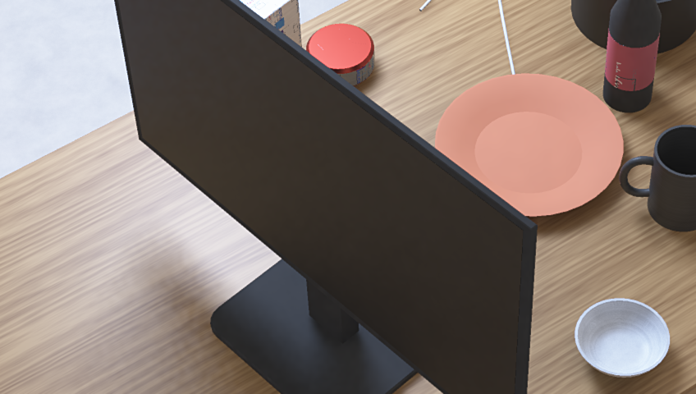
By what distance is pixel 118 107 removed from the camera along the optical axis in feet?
10.810

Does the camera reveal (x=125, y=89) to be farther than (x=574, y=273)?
Yes

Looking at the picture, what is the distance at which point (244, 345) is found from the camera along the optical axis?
222.4cm

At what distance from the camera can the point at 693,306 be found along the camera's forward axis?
2.249m

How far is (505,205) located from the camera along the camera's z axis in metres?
1.749

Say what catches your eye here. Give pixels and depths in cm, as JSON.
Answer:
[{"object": "monitor", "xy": [331, 213], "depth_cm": 202.0}, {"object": "mug", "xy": [669, 179], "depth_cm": 225.5}]

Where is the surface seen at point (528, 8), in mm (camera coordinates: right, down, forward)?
(230, -241, 2552)

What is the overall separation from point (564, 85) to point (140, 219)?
0.541 meters

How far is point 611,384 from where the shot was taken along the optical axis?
86.09 inches

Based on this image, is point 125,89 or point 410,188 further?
point 125,89

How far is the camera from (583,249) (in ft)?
7.564

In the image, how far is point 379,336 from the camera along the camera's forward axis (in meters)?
2.110

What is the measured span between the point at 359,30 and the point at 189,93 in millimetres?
425

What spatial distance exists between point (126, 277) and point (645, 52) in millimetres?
663

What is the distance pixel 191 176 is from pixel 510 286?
54.7cm

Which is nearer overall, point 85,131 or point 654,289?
point 654,289

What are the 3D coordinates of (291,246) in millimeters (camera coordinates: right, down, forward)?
(-60, 53, 2147)

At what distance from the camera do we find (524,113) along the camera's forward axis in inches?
95.84
